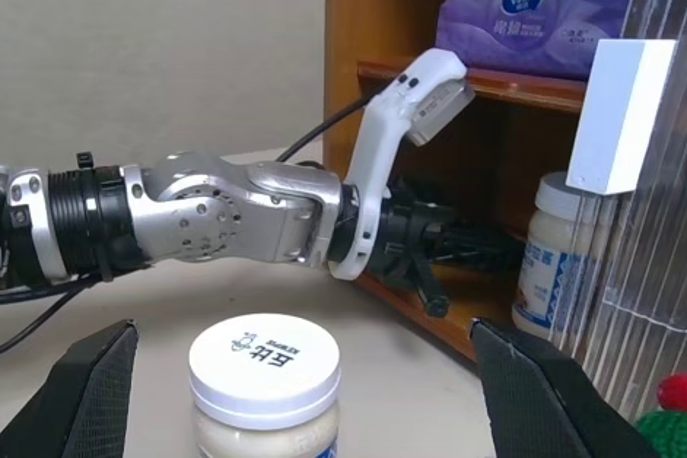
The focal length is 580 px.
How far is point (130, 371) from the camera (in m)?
0.11
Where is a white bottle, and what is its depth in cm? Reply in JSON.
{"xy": [263, 368], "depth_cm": 19.9}
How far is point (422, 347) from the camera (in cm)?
34.8
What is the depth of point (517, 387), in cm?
9.0
